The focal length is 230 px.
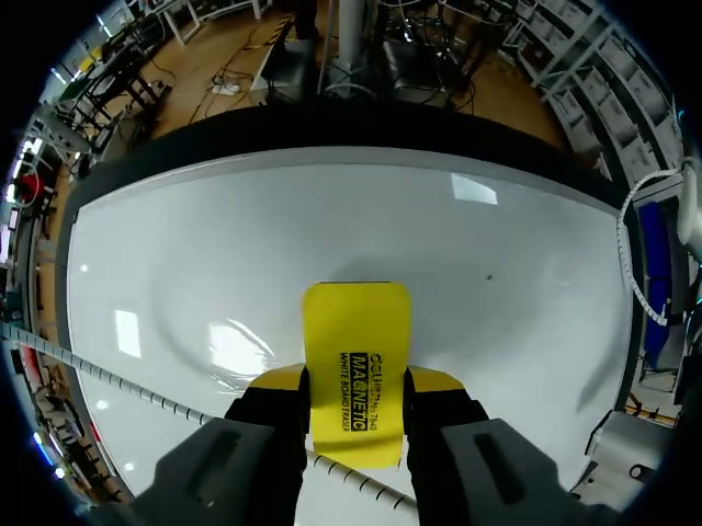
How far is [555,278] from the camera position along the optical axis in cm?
15.4

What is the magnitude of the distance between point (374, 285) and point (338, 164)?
10.1 centimetres

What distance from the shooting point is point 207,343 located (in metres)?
0.134

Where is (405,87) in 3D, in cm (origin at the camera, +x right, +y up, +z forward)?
(18.9, 70.6, 68.3)

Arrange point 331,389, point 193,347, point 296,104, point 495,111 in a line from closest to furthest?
point 331,389 < point 193,347 < point 296,104 < point 495,111

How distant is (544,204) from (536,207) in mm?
15

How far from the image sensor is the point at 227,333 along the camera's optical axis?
13.6 cm

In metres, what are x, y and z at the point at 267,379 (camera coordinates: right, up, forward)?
(-0.037, -0.046, 0.083)

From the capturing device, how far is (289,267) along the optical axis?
5.63 inches

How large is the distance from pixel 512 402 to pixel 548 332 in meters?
0.070

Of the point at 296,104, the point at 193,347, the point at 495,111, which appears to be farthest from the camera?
the point at 495,111

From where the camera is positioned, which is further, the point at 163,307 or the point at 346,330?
the point at 163,307

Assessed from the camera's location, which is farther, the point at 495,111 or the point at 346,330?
the point at 495,111

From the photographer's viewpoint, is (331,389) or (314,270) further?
(314,270)

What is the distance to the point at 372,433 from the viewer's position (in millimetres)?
90

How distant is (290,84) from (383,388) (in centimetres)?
100.0

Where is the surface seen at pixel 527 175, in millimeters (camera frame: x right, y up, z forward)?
(162, 88, 163)

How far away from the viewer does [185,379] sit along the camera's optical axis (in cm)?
12.9

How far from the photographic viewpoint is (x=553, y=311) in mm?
151

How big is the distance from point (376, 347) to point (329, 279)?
0.204 feet

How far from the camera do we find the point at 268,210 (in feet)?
0.480

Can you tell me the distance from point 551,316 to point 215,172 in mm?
311

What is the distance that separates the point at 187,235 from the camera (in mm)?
141
